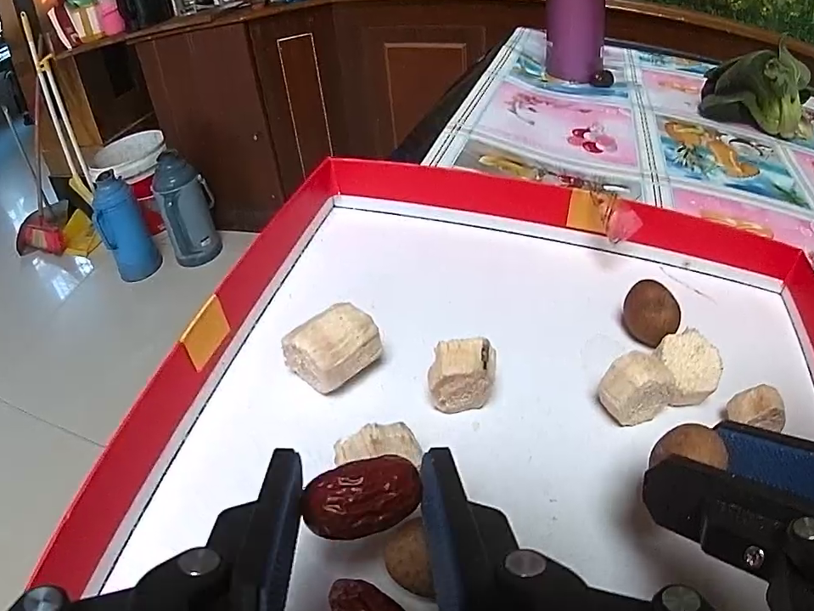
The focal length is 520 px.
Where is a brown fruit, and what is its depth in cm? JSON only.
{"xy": [351, 500], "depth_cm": 10.9}
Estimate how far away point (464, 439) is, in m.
0.17
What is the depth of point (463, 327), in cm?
20.3
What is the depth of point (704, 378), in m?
0.16
